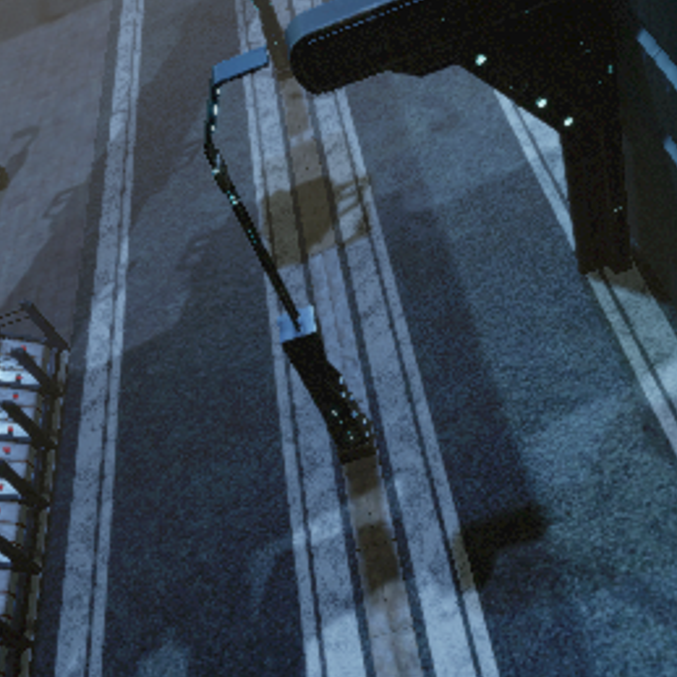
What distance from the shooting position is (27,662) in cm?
1108

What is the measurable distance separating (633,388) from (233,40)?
15370 millimetres

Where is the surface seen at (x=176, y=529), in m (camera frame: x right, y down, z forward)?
(-2.34, 2.79, 11.90)

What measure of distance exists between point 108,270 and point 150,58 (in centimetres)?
860

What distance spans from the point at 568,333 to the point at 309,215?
19.6 ft

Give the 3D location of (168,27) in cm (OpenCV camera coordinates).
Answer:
(-463, -835, 2424)

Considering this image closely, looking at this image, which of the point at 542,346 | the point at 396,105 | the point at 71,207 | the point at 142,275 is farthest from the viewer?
the point at 71,207

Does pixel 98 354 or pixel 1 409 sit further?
pixel 98 354

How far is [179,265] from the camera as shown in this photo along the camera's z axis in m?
16.4

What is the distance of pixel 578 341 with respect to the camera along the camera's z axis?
11887mm

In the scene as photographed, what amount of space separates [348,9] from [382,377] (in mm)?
5158

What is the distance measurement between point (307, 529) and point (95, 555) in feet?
10.9

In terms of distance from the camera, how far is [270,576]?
10817 millimetres

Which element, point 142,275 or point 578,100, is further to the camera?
point 142,275

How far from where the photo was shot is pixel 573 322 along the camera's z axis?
12156mm

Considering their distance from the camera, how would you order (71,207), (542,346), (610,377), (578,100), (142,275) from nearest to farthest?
(578,100) → (610,377) → (542,346) → (142,275) → (71,207)

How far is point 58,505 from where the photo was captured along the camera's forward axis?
12997 mm

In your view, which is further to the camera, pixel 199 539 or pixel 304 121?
pixel 304 121

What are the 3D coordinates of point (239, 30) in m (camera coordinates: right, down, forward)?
(-2.52, -7.75, 22.63)

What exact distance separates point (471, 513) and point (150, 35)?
1862cm

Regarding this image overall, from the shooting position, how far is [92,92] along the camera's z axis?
75.5ft

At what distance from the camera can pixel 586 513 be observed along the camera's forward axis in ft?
32.7

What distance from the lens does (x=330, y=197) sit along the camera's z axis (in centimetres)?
1632
